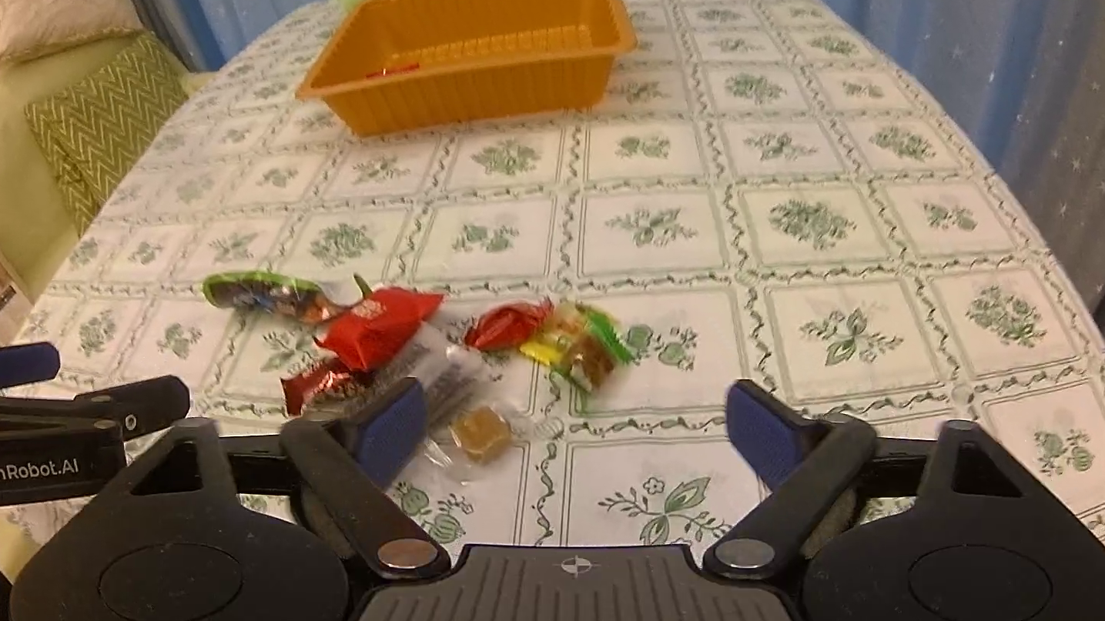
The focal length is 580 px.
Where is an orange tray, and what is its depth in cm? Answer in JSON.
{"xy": [506, 42], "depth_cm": 56.0}
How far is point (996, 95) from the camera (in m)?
0.771
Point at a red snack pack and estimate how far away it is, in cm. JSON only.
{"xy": [369, 334], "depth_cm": 26.4}
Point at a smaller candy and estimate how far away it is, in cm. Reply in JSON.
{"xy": [484, 435], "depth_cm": 23.7}
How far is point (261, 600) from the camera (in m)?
0.044
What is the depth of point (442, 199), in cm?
38.5
